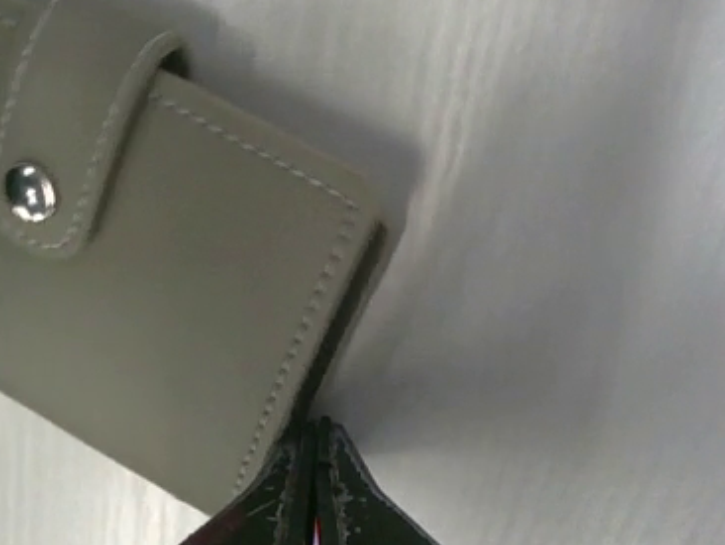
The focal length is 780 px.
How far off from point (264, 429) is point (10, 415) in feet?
0.270

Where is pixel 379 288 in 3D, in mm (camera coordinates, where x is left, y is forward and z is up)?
(-3, 132, -3)

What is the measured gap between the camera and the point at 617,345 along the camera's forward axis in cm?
12.2

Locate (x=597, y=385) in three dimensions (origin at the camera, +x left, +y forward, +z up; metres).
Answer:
(-0.038, 0.125, -0.018)

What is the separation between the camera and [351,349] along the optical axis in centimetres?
13.9

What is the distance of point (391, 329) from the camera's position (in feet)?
0.442

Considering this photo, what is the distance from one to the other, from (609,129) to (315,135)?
0.045m

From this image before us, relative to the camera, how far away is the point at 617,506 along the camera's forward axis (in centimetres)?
13.2

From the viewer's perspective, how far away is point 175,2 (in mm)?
127

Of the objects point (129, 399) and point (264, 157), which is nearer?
point (264, 157)

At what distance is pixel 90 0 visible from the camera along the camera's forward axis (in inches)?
4.73

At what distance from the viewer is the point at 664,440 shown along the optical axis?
125mm

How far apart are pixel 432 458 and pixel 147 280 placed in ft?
0.198

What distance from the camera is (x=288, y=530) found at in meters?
0.091

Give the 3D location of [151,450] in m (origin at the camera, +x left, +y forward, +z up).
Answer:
(0.039, 0.141, -0.033)

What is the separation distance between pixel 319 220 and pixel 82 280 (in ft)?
0.150

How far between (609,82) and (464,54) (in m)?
0.020

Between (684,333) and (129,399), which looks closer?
(684,333)

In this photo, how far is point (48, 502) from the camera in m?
0.185

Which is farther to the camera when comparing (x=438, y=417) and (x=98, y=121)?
(x=438, y=417)

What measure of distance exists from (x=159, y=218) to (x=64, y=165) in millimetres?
17
